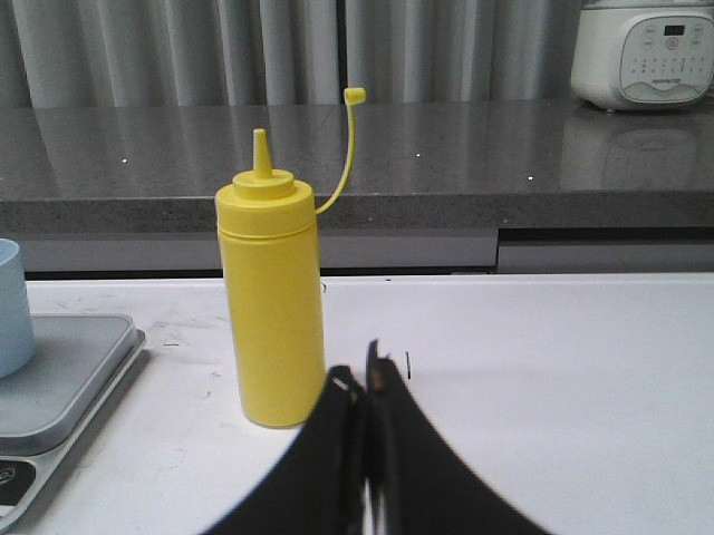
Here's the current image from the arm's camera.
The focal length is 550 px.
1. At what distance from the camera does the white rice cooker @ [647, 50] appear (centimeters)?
It's roughly 85.4 centimeters from the lens.
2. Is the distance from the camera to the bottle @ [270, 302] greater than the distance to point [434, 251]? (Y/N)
N
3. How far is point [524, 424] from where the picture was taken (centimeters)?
Close to 38.0 centimeters.
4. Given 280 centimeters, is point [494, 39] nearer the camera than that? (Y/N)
Y
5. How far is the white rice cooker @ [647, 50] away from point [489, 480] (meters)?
About 0.781 meters apart.
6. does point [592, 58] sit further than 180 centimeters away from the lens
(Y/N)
N
